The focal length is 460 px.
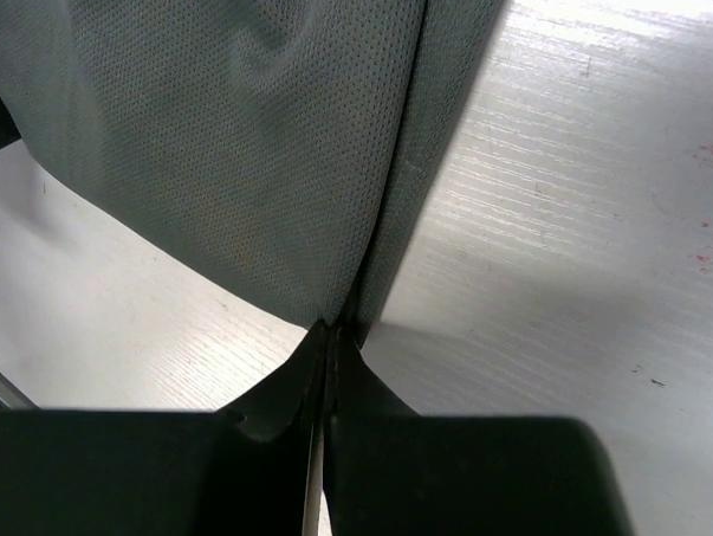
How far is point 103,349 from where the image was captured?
0.255 m

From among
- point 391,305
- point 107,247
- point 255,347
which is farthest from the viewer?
point 107,247

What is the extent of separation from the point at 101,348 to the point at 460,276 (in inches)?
8.70

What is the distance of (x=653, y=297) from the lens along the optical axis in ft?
0.333

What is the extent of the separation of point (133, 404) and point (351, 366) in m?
0.210

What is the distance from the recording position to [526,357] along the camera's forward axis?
122 mm

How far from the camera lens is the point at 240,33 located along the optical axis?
5.10 inches

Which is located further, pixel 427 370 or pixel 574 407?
pixel 427 370

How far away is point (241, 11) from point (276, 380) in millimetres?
99

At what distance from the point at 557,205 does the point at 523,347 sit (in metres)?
0.039

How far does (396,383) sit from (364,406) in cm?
7.1

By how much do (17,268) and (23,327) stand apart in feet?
0.178

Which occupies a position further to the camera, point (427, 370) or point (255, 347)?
point (255, 347)

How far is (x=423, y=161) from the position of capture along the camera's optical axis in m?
0.119

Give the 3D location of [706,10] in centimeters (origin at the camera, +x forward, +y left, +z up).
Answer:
(8.3, -6.1, 4.5)

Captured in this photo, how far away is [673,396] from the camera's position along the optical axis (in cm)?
10.6

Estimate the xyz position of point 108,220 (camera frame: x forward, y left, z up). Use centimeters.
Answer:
(20.8, 11.2, 2.1)

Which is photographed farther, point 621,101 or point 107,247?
point 107,247

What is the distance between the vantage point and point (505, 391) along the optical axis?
129mm

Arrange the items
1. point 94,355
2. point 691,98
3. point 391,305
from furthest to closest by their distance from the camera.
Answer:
point 94,355 > point 391,305 > point 691,98

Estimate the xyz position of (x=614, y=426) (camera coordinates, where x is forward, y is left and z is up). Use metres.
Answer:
(0.115, -0.065, -0.040)

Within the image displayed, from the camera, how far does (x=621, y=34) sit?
90 millimetres

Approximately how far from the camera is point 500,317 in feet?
0.401
